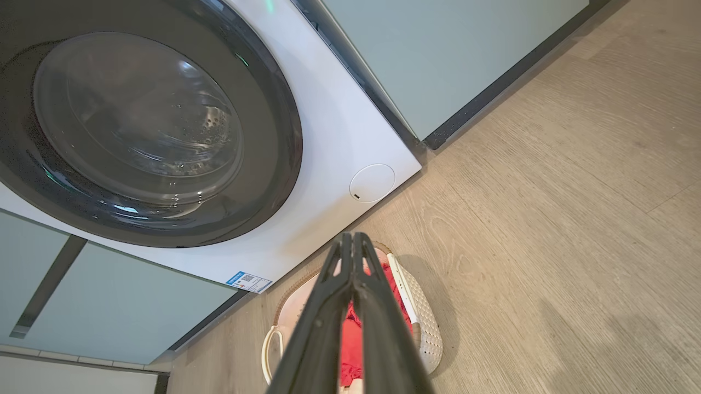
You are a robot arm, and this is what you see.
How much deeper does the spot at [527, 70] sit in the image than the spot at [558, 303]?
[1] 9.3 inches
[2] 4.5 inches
[1] 9.3 inches
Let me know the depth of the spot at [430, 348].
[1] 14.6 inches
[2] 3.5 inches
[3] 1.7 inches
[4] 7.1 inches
[1] 14.6 inches
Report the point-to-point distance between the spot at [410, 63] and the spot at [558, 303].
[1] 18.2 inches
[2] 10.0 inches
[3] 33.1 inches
[1] 18.2 inches
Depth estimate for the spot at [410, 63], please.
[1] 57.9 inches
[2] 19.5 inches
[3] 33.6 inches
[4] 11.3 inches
[2] 19.5 inches
